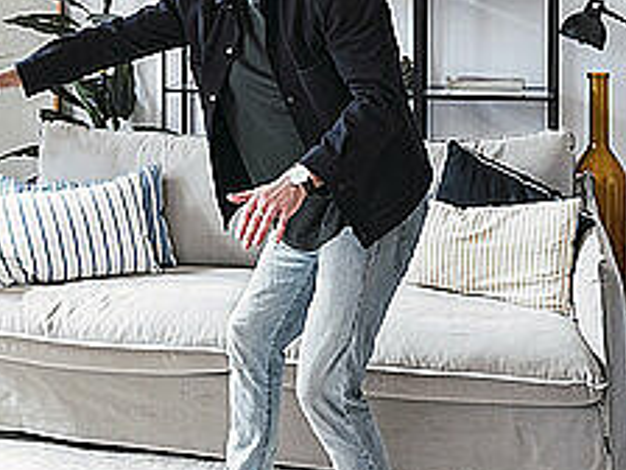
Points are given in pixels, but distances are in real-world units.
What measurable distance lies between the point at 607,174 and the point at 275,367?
81.5 inches

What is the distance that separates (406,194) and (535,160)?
159 centimetres

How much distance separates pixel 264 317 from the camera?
2.97 meters

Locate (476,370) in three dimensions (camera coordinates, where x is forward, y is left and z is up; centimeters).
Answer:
(344, -38, -31)

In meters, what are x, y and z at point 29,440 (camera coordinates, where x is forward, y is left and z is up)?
(3.78, 0.74, -0.54)

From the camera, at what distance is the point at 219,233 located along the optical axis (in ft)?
13.6

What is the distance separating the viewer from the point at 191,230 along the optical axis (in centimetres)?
416

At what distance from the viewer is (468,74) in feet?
16.6

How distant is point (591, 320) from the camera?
137 inches

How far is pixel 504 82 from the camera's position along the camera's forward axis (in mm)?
4982

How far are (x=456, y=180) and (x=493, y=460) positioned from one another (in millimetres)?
877

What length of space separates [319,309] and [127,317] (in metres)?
1.02

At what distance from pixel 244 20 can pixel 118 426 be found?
4.46 ft

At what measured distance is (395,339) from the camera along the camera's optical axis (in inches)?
137

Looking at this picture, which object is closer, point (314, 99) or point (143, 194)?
point (314, 99)

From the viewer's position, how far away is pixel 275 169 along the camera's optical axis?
9.09 ft

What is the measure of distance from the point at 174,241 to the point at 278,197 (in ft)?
5.90

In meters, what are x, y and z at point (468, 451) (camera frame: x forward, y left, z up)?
(3.51, -0.37, -0.51)

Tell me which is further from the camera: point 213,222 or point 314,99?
point 213,222

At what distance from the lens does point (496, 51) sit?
16.6 feet
